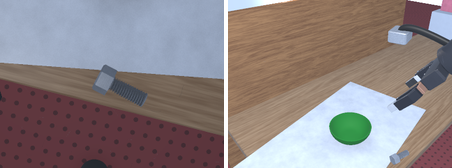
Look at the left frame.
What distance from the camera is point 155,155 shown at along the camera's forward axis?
0.994 meters

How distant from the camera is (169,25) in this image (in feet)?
1.082

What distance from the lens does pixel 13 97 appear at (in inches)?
38.54

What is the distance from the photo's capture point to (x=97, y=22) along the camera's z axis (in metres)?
0.330

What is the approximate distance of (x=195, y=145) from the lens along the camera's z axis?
98.9cm

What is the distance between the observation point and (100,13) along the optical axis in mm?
329

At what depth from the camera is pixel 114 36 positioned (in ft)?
1.089

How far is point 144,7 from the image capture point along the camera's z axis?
0.328 meters

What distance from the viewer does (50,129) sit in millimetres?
989
